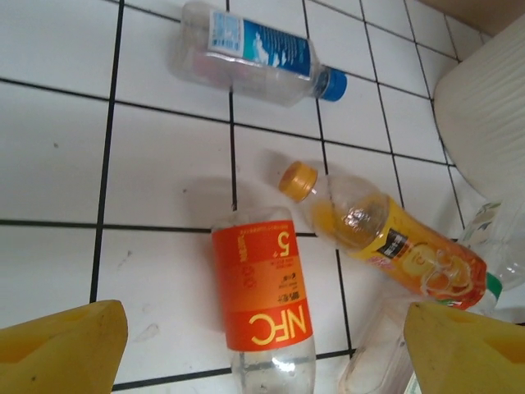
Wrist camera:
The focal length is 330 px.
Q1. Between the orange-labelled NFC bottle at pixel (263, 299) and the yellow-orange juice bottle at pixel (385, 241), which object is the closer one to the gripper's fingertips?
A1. The orange-labelled NFC bottle

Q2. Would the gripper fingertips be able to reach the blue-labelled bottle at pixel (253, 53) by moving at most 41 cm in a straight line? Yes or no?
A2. Yes

